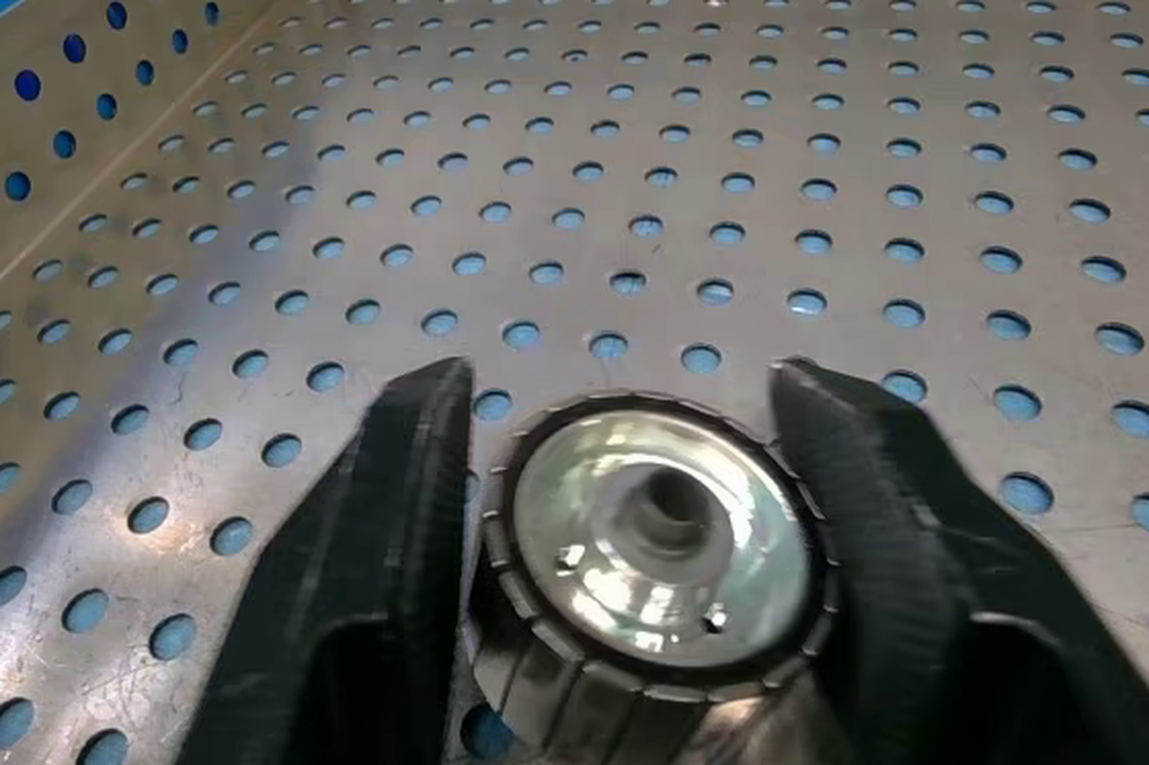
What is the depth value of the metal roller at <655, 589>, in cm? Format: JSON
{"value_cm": 7}
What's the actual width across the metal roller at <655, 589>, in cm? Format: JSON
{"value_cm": 3}
